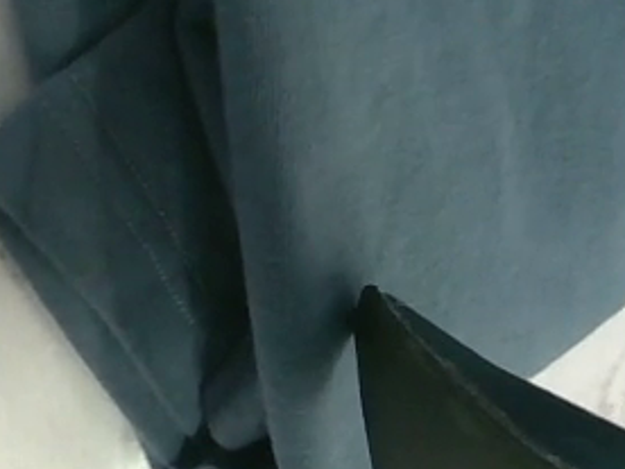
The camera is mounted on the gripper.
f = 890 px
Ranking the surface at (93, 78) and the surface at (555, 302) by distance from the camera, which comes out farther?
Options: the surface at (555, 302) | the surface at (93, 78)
the surface at (555, 302)

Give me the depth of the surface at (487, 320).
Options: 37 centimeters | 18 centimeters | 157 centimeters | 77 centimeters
18 centimeters

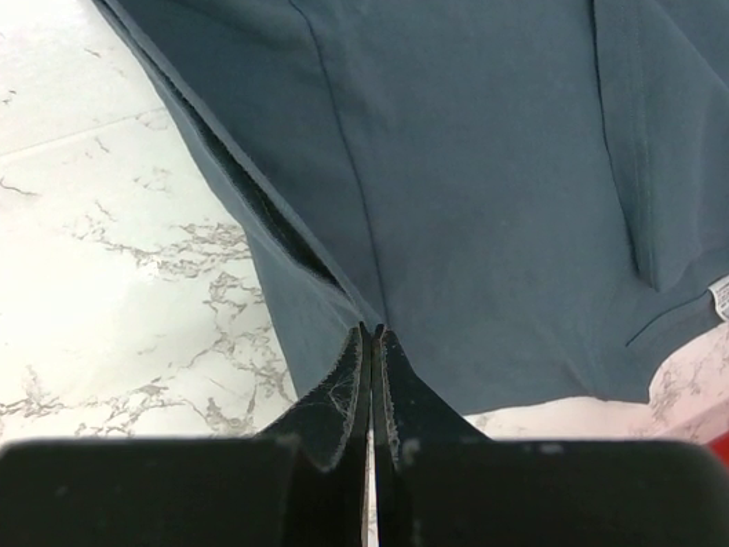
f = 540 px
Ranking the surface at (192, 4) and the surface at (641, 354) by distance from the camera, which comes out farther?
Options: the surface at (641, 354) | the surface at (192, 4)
the surface at (641, 354)

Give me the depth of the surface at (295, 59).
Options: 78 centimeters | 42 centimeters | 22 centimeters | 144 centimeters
22 centimeters

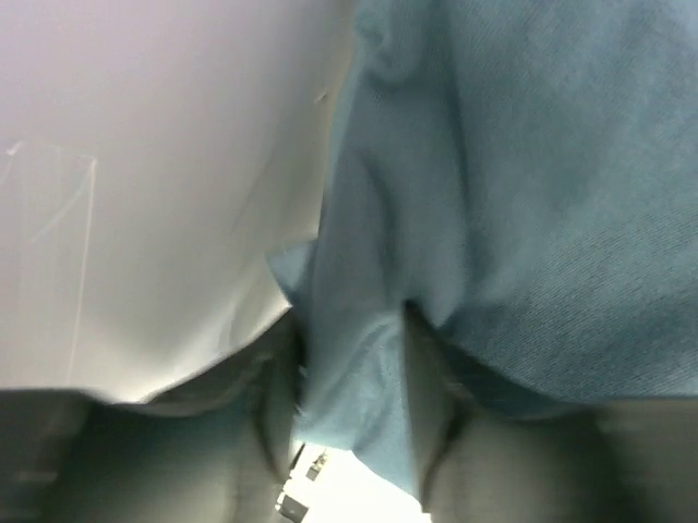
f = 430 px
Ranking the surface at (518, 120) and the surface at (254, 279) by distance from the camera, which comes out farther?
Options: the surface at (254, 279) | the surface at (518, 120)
the surface at (254, 279)

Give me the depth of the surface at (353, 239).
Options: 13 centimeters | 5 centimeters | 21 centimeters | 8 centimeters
13 centimeters

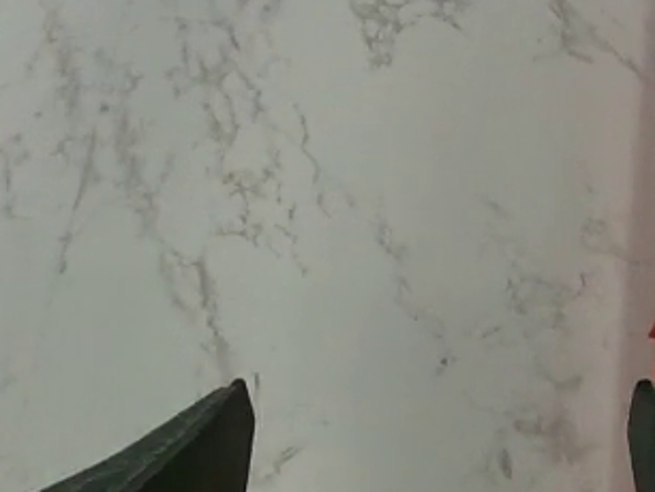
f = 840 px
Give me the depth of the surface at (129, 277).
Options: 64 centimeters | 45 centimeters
45 centimeters

